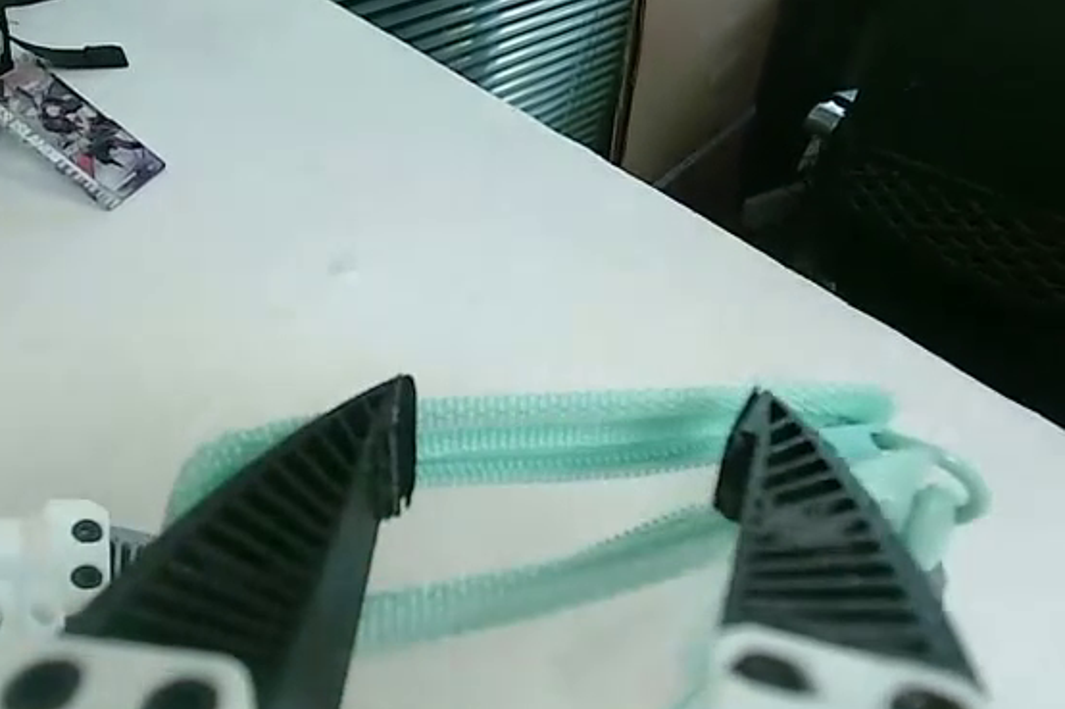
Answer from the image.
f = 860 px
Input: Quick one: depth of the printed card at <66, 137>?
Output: 47 centimetres
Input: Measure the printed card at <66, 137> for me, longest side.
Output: 10 centimetres
